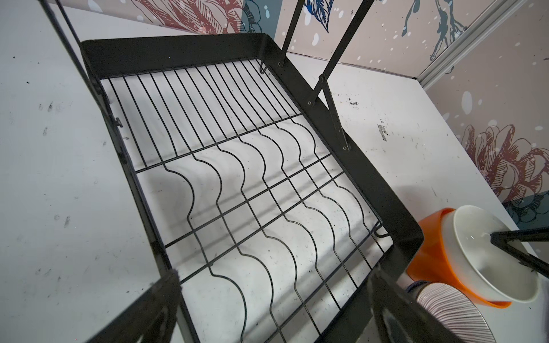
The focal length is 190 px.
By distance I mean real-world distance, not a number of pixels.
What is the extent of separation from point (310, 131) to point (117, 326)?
32.8 cm

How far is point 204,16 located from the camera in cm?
42.5

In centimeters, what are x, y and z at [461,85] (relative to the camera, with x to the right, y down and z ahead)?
(58.9, -23.8, 60.2)

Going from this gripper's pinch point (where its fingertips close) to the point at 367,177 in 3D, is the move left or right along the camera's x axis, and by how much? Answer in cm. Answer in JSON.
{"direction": "right", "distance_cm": 14.4}

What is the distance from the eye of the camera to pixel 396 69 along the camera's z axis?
0.65 meters

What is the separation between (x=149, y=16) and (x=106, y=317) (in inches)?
19.48

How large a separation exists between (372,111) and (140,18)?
1.824ft

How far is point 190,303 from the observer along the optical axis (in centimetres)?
20.2

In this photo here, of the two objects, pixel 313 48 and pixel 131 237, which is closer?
pixel 131 237

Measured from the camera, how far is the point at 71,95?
0.27m

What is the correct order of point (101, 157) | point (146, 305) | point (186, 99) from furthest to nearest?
1. point (186, 99)
2. point (101, 157)
3. point (146, 305)

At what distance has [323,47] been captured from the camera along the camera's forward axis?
53.9cm

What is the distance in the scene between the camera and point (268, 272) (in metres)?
0.23

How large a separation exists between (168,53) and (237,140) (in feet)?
0.52

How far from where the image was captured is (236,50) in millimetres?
354

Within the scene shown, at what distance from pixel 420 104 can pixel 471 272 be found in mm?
501

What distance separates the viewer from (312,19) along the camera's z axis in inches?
18.85

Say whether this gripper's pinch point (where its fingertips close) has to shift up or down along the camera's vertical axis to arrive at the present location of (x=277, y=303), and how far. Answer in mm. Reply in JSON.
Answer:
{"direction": "down", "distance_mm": 95}

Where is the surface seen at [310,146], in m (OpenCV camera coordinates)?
(0.065, -0.034, 0.333)

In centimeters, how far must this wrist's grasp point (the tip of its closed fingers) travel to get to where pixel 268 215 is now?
16.0

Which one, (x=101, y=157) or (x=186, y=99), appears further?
(x=186, y=99)

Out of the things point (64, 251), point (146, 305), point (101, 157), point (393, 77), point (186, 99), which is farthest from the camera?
point (393, 77)

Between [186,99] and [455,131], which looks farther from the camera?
[455,131]

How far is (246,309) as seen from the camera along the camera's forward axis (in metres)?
0.21

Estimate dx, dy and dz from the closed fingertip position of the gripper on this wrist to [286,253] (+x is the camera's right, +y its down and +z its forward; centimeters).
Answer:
(1.8, 5.1, 14.9)

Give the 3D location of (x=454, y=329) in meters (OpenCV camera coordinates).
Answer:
(0.222, 0.186, 0.236)

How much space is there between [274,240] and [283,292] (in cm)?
5.5
